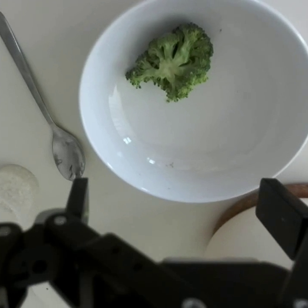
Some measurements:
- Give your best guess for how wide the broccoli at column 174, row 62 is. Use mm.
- 54 millimeters.
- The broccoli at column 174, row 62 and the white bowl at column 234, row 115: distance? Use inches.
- 3.3 inches.
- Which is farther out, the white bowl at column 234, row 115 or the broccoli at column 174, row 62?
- The white bowl.
